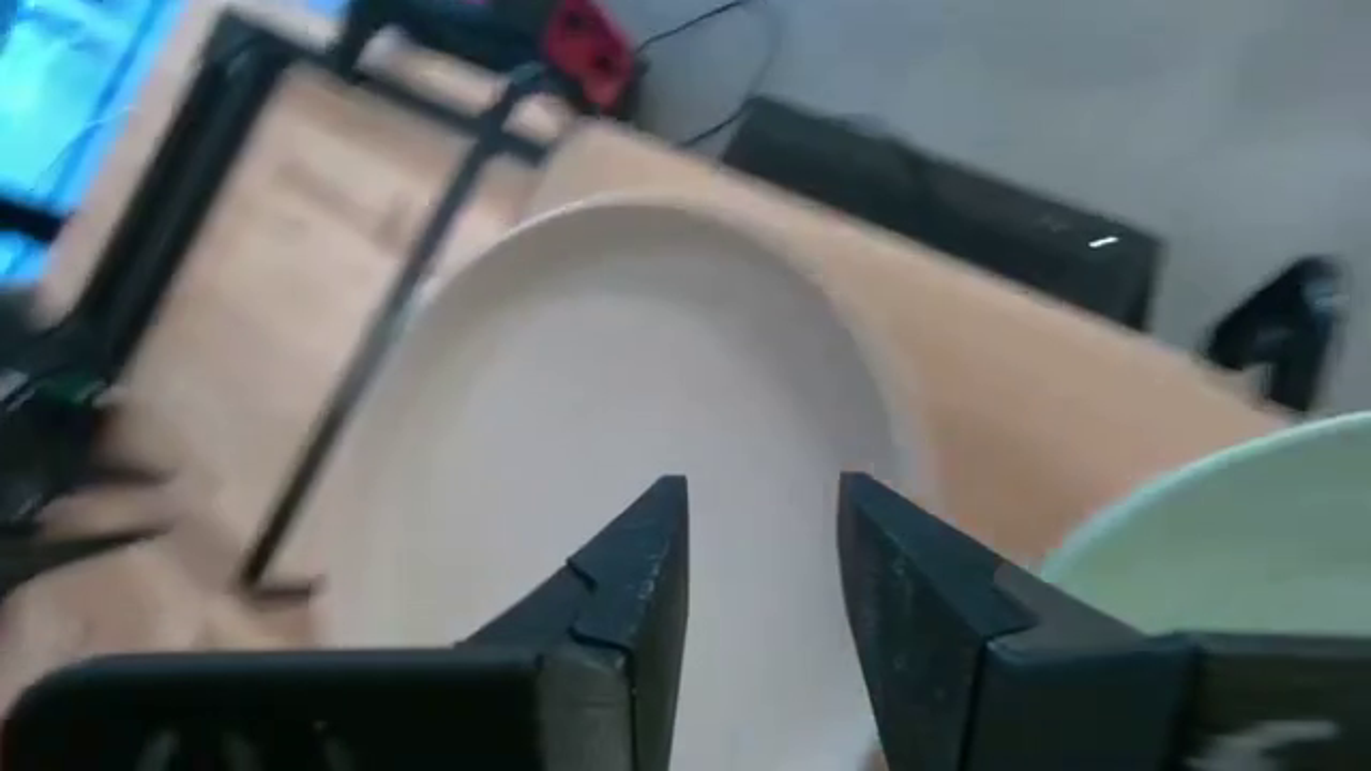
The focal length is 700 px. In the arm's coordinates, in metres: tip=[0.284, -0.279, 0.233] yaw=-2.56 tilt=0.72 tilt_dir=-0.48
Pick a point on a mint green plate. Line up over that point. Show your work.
Mint green plate: pixel (1241, 534)
Spot straight below the gripper: (923, 549)
Error right in the picture ≈ 0.079 m
Error up in the picture ≈ -0.003 m
Picture right, in the arm's axes = (cos(yaw), sin(yaw)) = (cos(-2.56), sin(-2.56)) = (-0.836, -0.549)
Picture up, in the arm's axes = (-sin(yaw), cos(yaw)) = (0.549, -0.836)
Move = error right * picture right + error up * picture up = 0.079 * (-0.836, -0.549) + (-0.003) * (0.549, -0.836) = (-0.068, -0.041) m
Goal = tip + move = (0.284, -0.279) + (-0.068, -0.041) = (0.216, -0.320) m
Distance to move = sqrt((-0.068)^2 + (-0.041)^2) = 0.079 m
Lined up before the move (within 0.02 m)? 0.079 >= 0.02, so no
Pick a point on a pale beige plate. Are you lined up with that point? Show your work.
Pale beige plate: pixel (622, 407)
Spot straight below the gripper: (923, 549)
Error right in the picture ≈ -0.072 m
Error up in the picture ≈ 0.039 m
Picture right, in the arm's axes = (cos(yaw), sin(yaw)) = (cos(-2.56), sin(-2.56)) = (-0.836, -0.549)
Picture up, in the arm's axes = (-sin(yaw), cos(yaw)) = (0.549, -0.836)
Move = error right * picture right + error up * picture up = -0.072 * (-0.836, -0.549) + 0.039 * (0.549, -0.836) = (0.082, 0.007) m
Goal = tip + move = (0.284, -0.279) + (0.082, 0.007) = (0.366, -0.272) m
Distance to move = sqrt(0.082^2 + 0.007^2) = 0.082 m
Lined up (within 0.02 m)? 0.082 >= 0.02, so no
